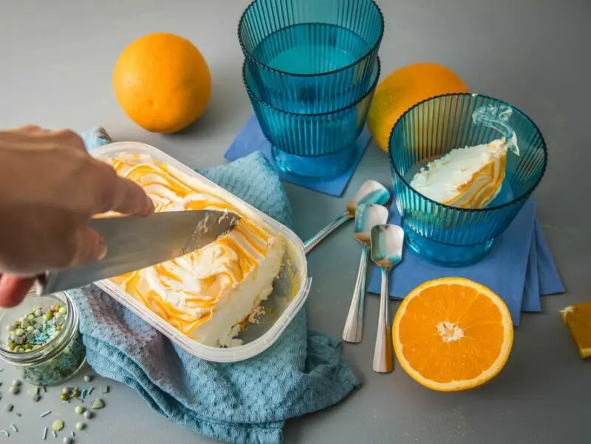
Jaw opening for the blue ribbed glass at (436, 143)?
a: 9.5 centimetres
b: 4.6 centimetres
a: 9.5 centimetres
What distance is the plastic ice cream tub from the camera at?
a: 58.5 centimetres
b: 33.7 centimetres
a: 58.5 centimetres
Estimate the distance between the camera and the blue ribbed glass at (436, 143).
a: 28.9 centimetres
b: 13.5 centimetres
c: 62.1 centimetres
c: 62.1 centimetres
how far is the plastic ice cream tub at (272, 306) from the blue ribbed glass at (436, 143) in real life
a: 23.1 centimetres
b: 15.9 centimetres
b: 15.9 centimetres
